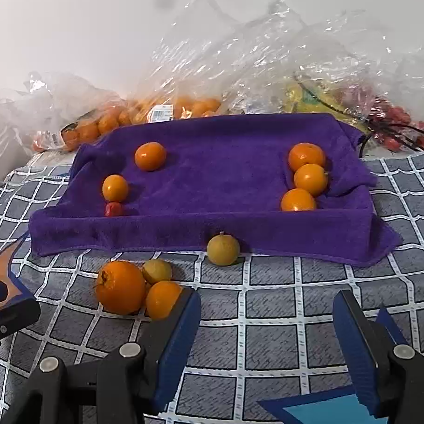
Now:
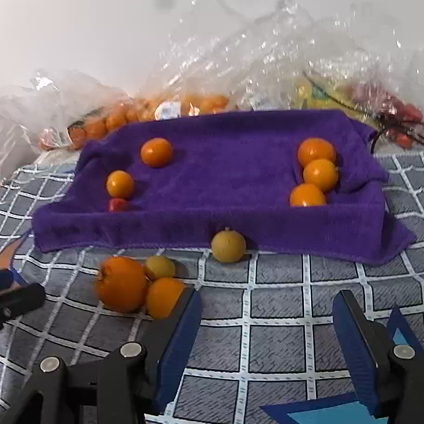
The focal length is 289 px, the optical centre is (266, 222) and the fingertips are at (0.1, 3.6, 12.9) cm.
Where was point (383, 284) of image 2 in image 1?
[370, 285]
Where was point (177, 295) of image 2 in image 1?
[175, 296]
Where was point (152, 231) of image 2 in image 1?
[148, 235]
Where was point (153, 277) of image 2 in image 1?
[151, 280]
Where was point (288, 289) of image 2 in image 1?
[281, 290]
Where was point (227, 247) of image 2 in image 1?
[223, 250]
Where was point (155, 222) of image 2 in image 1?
[151, 226]
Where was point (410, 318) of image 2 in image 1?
[397, 317]
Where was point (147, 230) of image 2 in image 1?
[143, 234]
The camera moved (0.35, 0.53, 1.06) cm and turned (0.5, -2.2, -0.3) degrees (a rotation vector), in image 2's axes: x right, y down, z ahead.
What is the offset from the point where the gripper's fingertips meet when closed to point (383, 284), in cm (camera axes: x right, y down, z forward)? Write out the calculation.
In image 1: (370, 285)
Lens distortion: too large to triangulate
Estimated depth ≈ 19.1 cm
Right of the camera ≈ 8.4 cm
Down from the camera ≈ 4.4 cm
From the fingertips = (right, down, depth) - fingertips = (8.4, 4.4, 19.1) - (0.1, 3.6, 12.9) = (8.3, 0.8, 6.2) cm
Would the fingertips close on that exact spot? no
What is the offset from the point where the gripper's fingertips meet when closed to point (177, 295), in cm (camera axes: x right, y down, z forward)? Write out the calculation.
In image 1: (175, 296)
Lens distortion: small
Corrected for the turn = (175, 296) rotated by (-0.5, 2.2, 0.3) degrees = (186, 297)
Parallax in x = 186 - 177 = 9 px, too small to triangulate
Estimated depth ≈ 18.8 cm
Right of the camera ≈ -6.1 cm
Down from the camera ≈ 5.0 cm
From the fingertips = (right, down, depth) - fingertips = (-6.1, 5.0, 18.8) - (0.1, 3.6, 12.9) = (-6.2, 1.4, 5.9) cm
Would the fingertips close on that exact spot? no
